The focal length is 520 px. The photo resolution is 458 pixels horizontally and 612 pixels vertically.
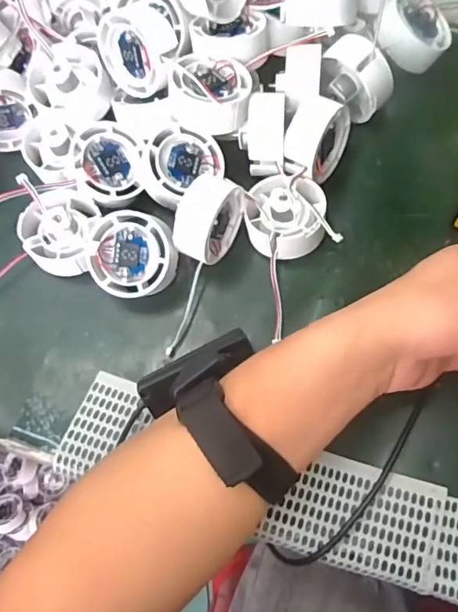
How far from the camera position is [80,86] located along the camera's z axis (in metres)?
0.378

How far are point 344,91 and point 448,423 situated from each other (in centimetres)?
23.6

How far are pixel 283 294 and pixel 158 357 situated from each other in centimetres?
9.2

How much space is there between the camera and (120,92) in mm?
384

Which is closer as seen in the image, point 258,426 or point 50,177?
point 258,426

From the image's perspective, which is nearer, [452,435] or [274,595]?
[452,435]

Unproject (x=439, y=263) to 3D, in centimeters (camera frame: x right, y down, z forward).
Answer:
(10.5, -2.1, 25.0)

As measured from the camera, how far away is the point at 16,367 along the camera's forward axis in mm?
348

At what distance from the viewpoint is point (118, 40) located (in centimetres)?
36.1

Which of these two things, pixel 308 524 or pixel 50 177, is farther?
pixel 50 177

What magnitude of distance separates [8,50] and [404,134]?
29.5cm

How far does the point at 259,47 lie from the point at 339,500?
12.18 inches

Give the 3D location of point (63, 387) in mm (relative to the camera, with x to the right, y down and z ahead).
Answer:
(-106, 53, 338)

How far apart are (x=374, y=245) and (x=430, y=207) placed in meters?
0.052

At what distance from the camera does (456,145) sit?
14.95 inches

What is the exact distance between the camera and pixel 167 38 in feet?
1.154

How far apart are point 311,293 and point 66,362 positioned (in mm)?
167

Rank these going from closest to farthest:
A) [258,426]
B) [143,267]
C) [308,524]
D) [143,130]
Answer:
[258,426], [308,524], [143,267], [143,130]

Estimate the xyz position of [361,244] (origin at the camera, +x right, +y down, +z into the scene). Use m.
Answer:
(0.090, -0.042, 0.345)

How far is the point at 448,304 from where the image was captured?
0.785 feet

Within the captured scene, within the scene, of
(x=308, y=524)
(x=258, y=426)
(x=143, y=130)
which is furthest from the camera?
(x=143, y=130)

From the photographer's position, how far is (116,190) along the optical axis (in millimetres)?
364

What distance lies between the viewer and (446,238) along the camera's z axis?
0.345 meters
